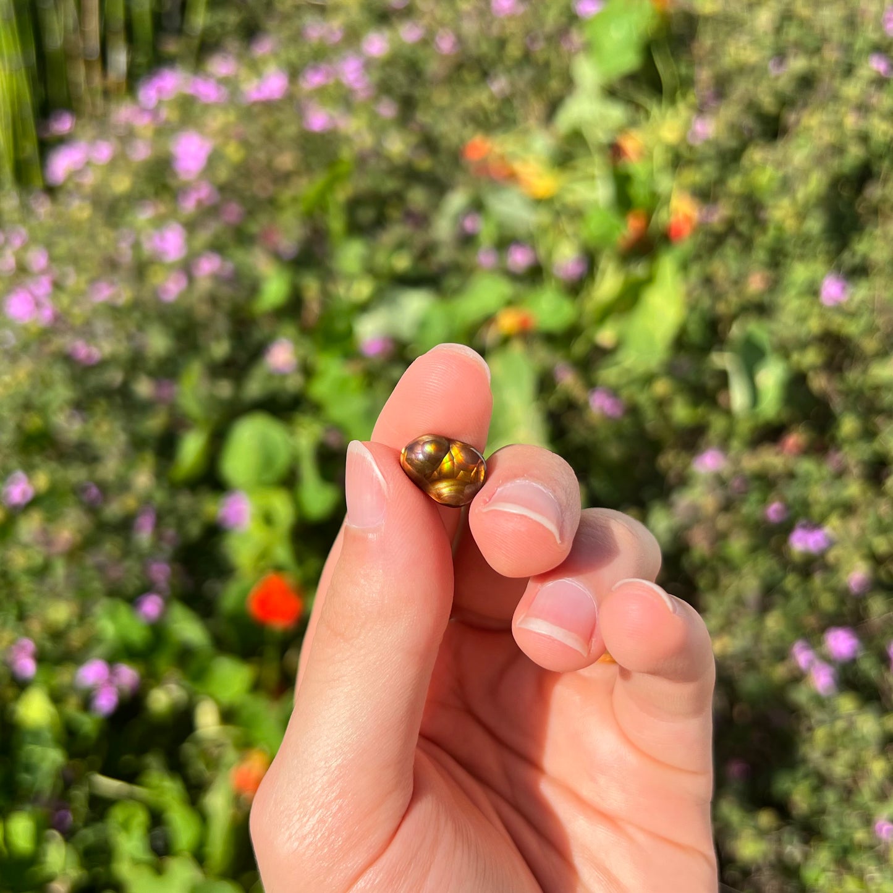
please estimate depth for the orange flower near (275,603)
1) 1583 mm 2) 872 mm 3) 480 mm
2
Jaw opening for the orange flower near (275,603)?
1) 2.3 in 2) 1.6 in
2
